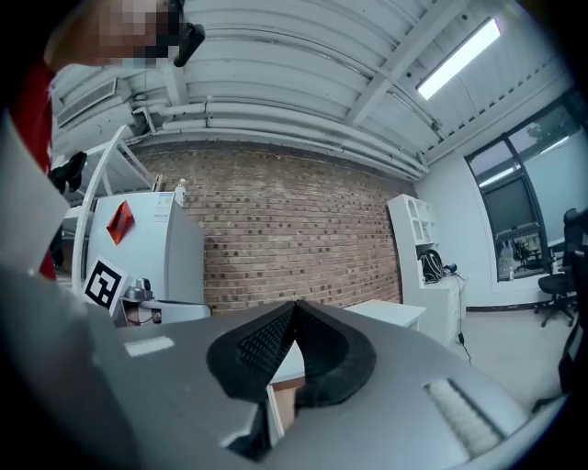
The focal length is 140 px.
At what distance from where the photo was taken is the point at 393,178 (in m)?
1.97

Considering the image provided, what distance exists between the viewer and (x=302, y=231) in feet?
4.12

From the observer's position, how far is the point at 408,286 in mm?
1301

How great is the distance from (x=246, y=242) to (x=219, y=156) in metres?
0.94

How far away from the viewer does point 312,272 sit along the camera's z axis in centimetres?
119.1

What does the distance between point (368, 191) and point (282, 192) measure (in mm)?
1168

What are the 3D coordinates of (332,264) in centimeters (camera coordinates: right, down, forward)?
(34.9, 29.5, 126.1)

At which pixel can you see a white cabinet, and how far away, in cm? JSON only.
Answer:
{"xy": [174, 266], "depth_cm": 47.0}

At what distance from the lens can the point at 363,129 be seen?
4.996ft

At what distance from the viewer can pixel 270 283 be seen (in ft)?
3.49

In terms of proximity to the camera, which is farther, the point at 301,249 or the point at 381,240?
the point at 381,240

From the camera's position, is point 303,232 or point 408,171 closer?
point 303,232

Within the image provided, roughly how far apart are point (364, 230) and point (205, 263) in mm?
1591

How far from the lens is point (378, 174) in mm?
1852

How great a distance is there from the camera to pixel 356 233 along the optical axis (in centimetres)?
143.3

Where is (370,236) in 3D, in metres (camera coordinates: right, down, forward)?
(0.875, 0.034, 1.485)

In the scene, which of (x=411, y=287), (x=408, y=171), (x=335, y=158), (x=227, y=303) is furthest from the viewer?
(x=408, y=171)

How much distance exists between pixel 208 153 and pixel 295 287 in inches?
61.42
